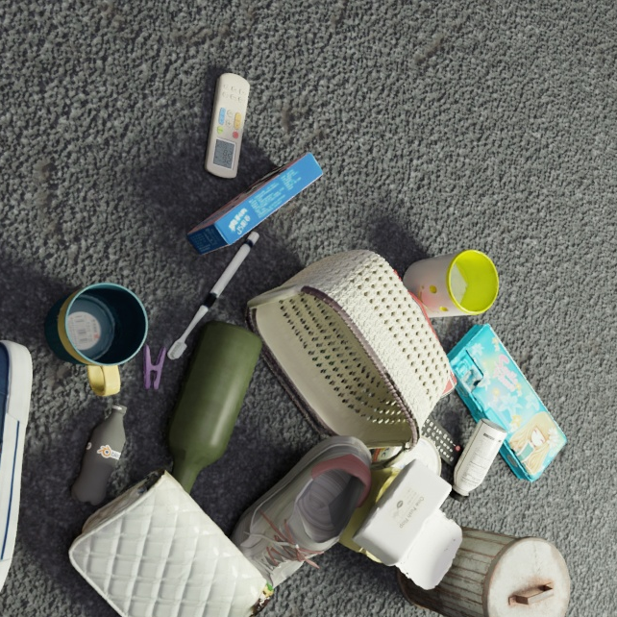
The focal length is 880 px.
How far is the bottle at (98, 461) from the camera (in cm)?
95.2
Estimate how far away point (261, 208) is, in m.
1.008
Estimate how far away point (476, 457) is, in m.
1.179
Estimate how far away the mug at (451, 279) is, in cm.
115.8
